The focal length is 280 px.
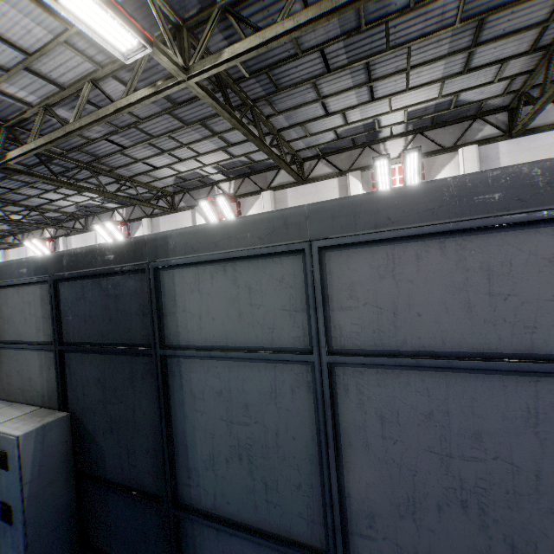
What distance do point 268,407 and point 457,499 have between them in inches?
65.5

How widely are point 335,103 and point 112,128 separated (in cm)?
722

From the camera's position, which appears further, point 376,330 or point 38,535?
point 38,535

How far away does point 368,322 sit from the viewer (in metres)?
2.38

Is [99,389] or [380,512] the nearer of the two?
[380,512]

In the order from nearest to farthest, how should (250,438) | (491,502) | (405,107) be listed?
(491,502) → (250,438) → (405,107)

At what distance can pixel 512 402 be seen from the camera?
6.55 ft

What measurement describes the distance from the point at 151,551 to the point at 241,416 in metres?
2.41

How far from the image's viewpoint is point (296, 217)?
2547mm

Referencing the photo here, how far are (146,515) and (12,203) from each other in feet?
60.6

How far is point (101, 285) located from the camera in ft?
12.2

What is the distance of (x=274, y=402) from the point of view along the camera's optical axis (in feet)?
9.02

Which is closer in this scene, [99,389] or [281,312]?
[281,312]

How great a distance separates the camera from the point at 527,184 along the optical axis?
6.18 ft

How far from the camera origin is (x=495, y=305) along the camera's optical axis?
2.02 m

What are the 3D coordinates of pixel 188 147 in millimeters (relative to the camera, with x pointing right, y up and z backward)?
(-3368, 4913, -10516)

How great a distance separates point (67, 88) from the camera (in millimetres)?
7020

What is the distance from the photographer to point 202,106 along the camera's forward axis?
27.2 feet

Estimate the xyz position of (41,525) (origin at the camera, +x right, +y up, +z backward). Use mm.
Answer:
(-3051, -3219, -3596)

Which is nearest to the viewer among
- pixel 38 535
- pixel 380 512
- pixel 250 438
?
pixel 380 512

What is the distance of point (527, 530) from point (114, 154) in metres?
13.4

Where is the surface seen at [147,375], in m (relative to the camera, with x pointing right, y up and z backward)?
(-1.60, -1.22, -3.43)

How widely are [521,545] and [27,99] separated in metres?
12.0
